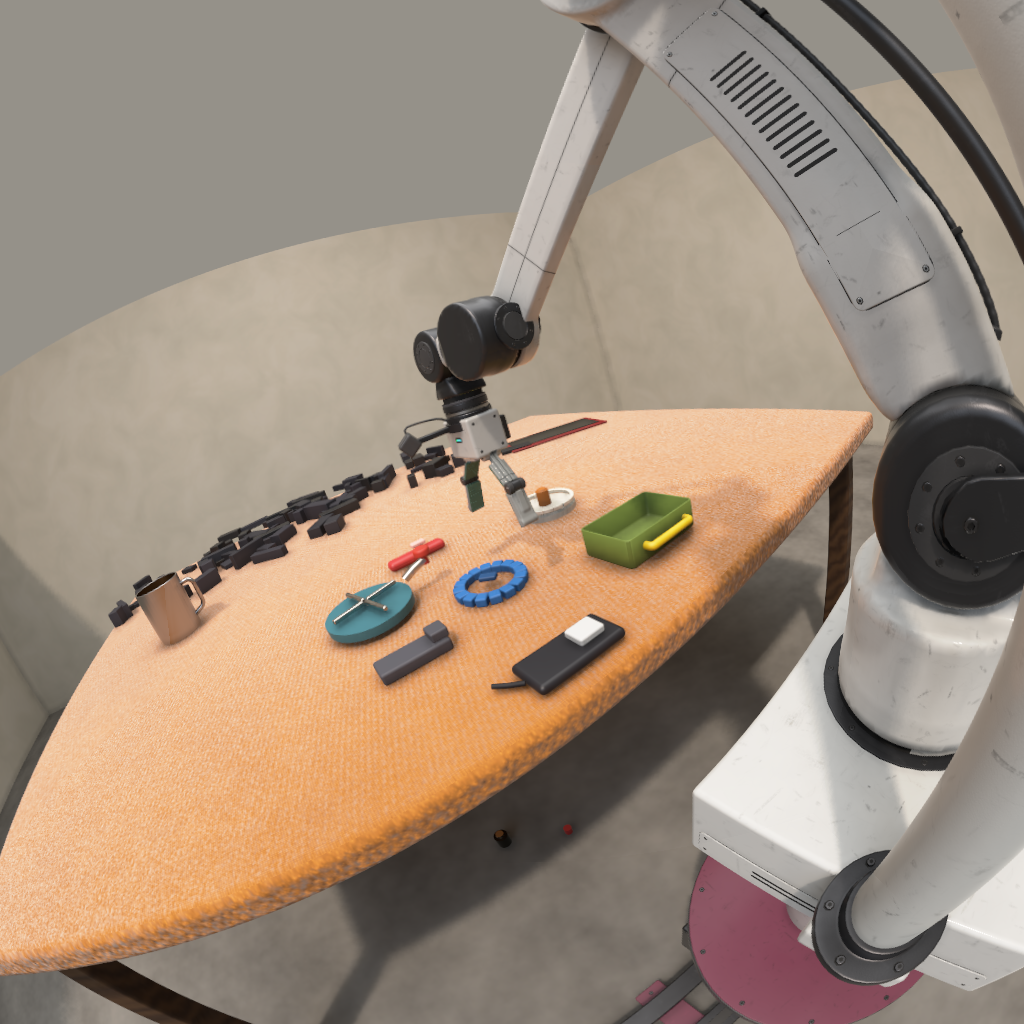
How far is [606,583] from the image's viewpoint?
1.891ft

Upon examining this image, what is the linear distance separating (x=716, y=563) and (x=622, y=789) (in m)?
0.789

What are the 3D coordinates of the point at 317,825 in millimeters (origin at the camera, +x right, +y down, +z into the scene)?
(-176, 284, 308)

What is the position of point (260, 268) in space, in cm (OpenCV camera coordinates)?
(-178.5, -172.8, 248.9)

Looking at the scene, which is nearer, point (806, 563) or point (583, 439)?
point (583, 439)

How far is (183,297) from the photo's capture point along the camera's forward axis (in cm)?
223.3

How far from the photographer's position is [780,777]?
234 millimetres

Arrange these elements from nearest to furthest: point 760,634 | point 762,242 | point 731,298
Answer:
1. point 760,634
2. point 762,242
3. point 731,298

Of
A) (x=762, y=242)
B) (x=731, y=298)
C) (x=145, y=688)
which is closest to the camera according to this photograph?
(x=145, y=688)

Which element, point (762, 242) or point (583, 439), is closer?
point (583, 439)

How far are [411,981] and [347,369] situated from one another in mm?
3319

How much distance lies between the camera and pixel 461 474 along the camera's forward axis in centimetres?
141.1

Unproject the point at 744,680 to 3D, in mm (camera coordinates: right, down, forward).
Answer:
(713, 517, 1175)

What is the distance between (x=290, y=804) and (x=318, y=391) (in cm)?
303.4

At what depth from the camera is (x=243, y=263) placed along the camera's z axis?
7.918ft

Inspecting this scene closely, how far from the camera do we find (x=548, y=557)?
0.698 metres

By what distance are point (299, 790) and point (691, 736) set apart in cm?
106.3

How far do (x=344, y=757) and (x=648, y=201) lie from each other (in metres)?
4.036

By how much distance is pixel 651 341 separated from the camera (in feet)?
12.093

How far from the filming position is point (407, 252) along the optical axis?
3.045 meters

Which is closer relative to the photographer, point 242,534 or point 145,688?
point 145,688

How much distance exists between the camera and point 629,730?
1.162 meters

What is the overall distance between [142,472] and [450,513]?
266.2 centimetres
